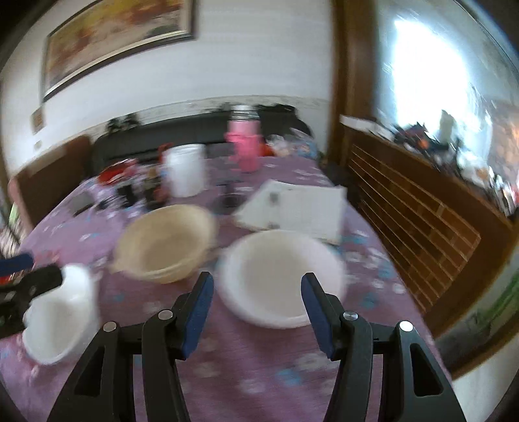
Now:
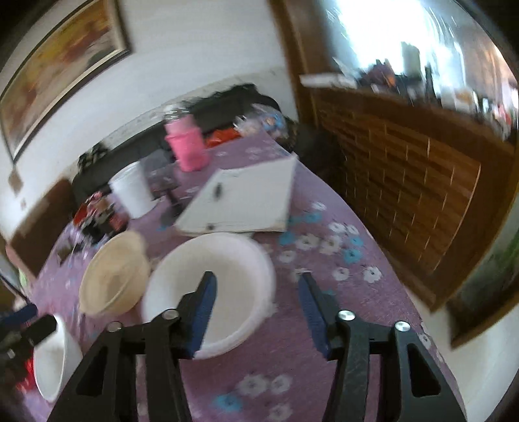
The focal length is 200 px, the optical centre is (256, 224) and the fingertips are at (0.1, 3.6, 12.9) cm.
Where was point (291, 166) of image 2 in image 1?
[340, 196]
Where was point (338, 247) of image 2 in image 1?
[377, 265]
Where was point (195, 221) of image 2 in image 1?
[252, 217]
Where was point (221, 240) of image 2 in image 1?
[303, 239]
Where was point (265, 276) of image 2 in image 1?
[337, 275]
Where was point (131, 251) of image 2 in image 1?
[194, 225]
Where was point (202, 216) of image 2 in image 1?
[260, 214]
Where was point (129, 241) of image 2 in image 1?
[193, 214]
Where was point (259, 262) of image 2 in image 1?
[333, 264]
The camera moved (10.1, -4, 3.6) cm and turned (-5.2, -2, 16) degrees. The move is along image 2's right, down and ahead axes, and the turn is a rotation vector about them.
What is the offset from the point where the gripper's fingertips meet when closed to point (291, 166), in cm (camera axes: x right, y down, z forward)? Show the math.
Same point in image 1: (340, 196)
Lens distortion: too large to triangulate
Depth by eye ≈ 33.5 cm
Right of the camera ≈ 6.2 cm
Down from the camera ≈ -10.1 cm
Offset = (right, down, depth) - fingertips = (6.2, -10.1, 33.5) - (0.1, 3.6, 12.9) = (6.1, -13.7, 20.6) cm
Between the fingers? no
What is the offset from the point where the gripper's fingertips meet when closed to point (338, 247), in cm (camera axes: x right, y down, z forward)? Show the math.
Same point in image 1: (377, 265)
Lens distortion: too large to triangulate
Depth by eye ≈ 21.9 cm
Right of the camera ≈ 9.6 cm
Down from the camera ≈ 2.8 cm
Offset = (right, down, depth) - fingertips = (9.6, 2.8, 21.9) - (0.1, 3.6, 12.9) = (9.5, -0.8, 9.0) cm
Between the fingers? no
